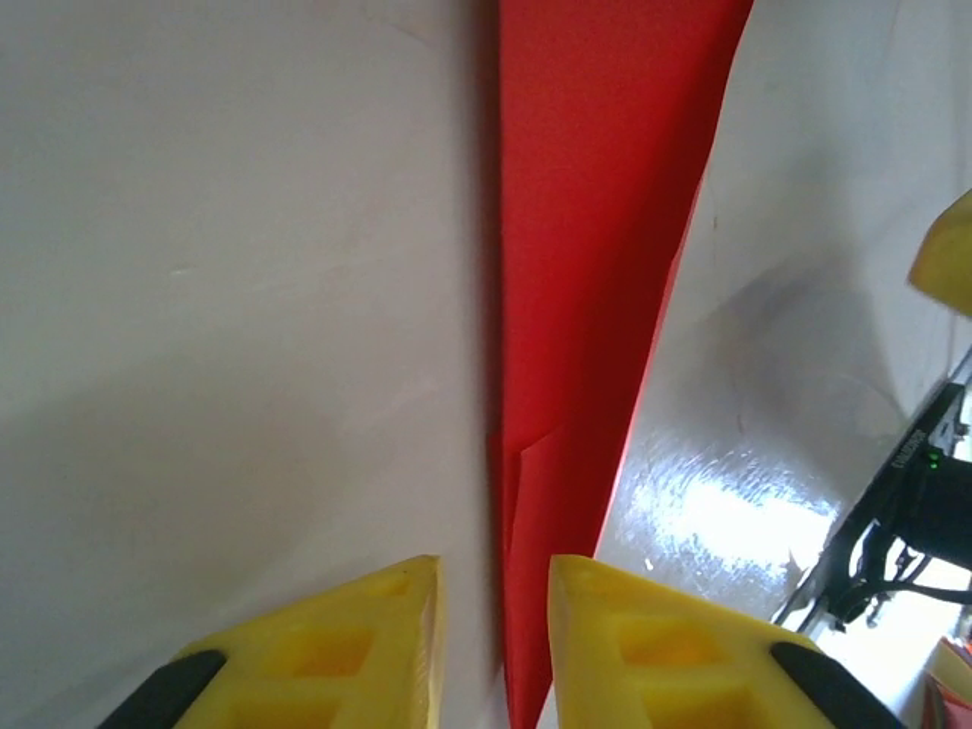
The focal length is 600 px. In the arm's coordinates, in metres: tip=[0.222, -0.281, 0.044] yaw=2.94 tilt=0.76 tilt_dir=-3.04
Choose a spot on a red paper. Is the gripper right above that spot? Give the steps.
Red paper: at (608, 228)
Going straight down, the gripper lands at: (394, 519)
Error right in the picture ≈ 0.058 m
Error up in the picture ≈ 0.053 m
Picture right, in the arm's axes = (cos(yaw), sin(yaw)) = (cos(2.94), sin(2.94)) = (-0.980, 0.200)
Picture up, in the arm's axes = (-sin(yaw), cos(yaw)) = (-0.200, -0.980)
Move = error right × picture right + error up × picture up = 0.058 × (-0.980, 0.200) + 0.053 × (-0.200, -0.980) = (-0.067, -0.040) m
Goal = tip + move = (0.222, -0.281) + (-0.067, -0.040) = (0.155, -0.321) m
Distance to move = √((-0.067)² + (-0.040)²) = 0.078 m
Lined up (within 0.02 m)? 0.078 ≥ 0.02, so no
